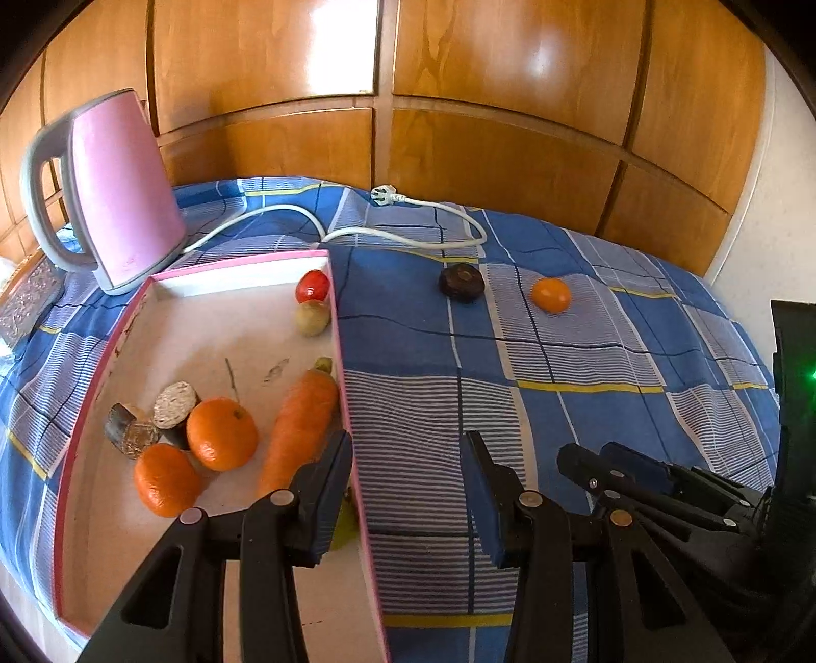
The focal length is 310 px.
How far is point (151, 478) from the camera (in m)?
0.10
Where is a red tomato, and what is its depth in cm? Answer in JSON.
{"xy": [312, 286], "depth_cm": 22.6}
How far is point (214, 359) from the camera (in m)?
0.20
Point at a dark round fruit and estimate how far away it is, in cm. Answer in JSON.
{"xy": [460, 281], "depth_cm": 26.2}
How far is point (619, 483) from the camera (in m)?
0.10
